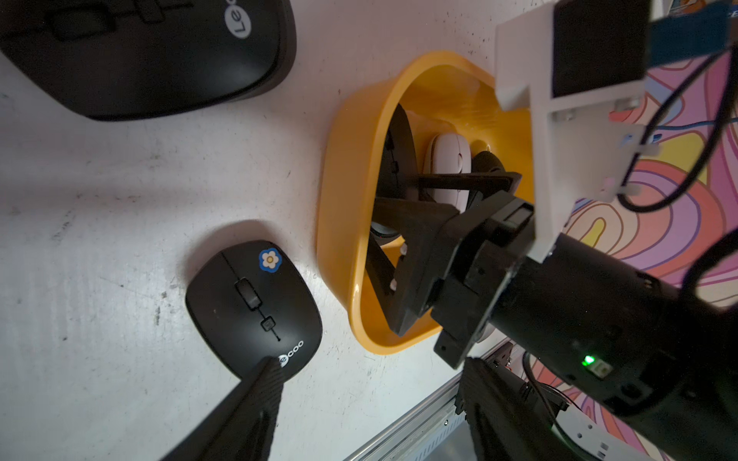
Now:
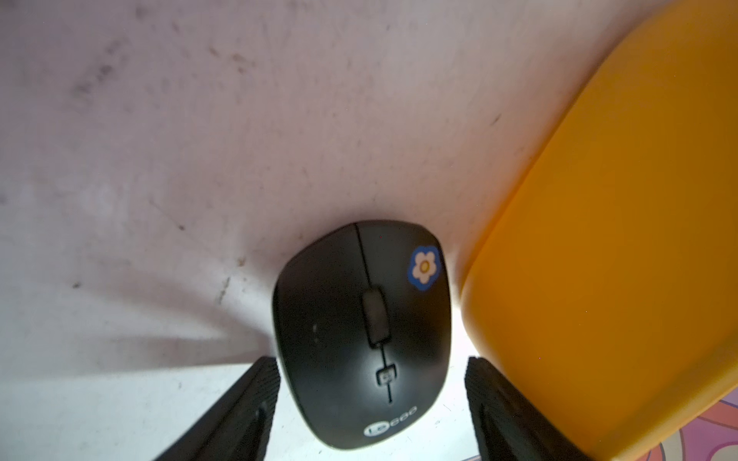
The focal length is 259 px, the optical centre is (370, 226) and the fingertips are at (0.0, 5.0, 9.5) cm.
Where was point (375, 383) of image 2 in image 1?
[262, 330]
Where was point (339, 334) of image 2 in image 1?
[230, 309]
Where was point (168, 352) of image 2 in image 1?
[132, 367]
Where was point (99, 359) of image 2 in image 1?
[86, 385]
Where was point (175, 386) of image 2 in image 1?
[142, 393]
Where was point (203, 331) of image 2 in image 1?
[152, 345]
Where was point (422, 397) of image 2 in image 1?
[301, 332]
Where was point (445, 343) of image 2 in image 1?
[300, 295]
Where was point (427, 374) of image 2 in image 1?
[295, 317]
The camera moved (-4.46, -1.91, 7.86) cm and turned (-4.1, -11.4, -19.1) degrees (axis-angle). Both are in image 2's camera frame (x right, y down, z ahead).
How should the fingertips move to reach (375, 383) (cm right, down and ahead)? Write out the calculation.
Same point in image 1: (262, 330)
Lens distortion: small
With the camera's turn undone = (262, 330) rotated by (4.1, 11.4, 19.1) degrees = (297, 274)
Shift in y = 274 - 383 = -109 px
Pixels from centre = 274 - 226 = 48 px
Depth = (focal length * move down - pixels from centre * move ahead) / shift = (259 * (-1.91) - 48 * 7.86) / (-109) = (-494.69 - 377.28) / (-109) = -871.97 / (-109) = 8.0 cm
Right of the camera: about 0.2 cm
Down from the camera: about 4.5 cm
From the fingertips = (right, down, depth) - fingertips = (0.2, 4.5, 8.0) - (0.0, 5.0, 9.5) = (0.2, -0.5, -1.5) cm
Would closing now pinch that exact spot? maybe
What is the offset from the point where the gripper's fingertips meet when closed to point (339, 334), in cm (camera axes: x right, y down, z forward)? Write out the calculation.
Same point in image 1: (230, 309)
Lens distortion: small
With the camera's turn undone = (230, 309) rotated by (4.1, 11.4, 19.1) degrees = (277, 246)
Shift in y = 246 - 334 = -88 px
Pixels from centre = 246 - 226 = 20 px
Depth = (focal length * move down - pixels from centre * move ahead) / shift = (259 * (-1.91) - 20 * 7.86) / (-88) = (-494.69 - 157.2) / (-88) = -651.89 / (-88) = 7.4 cm
Right of the camera: about -0.9 cm
Down from the camera: about 2.9 cm
From the fingertips = (right, down, depth) - fingertips = (-0.9, 2.9, 7.4) - (0.0, 5.0, 9.5) = (-0.9, -2.1, -2.1) cm
Would closing now pinch that exact spot? no
